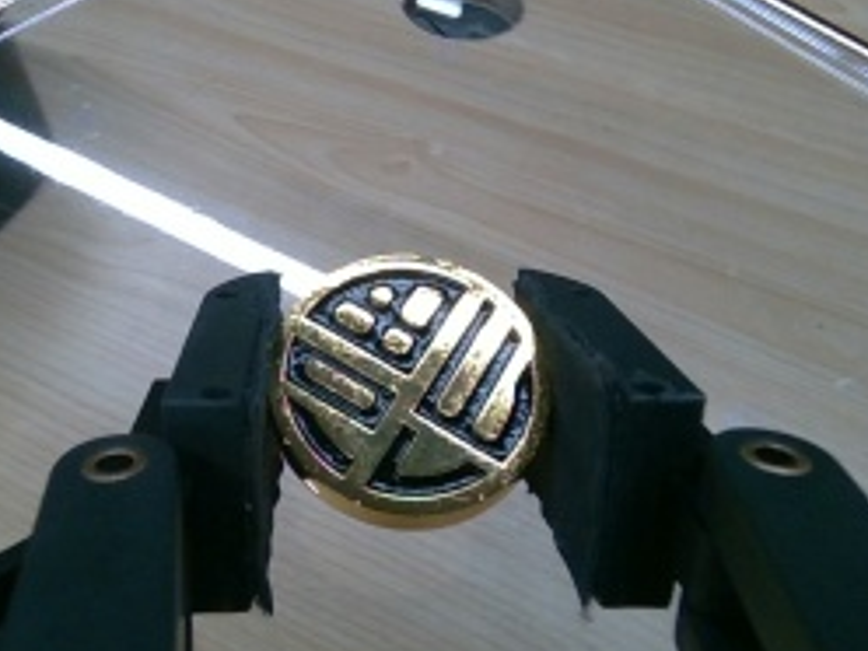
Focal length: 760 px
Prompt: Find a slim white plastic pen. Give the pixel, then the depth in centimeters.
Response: I don't see a slim white plastic pen.

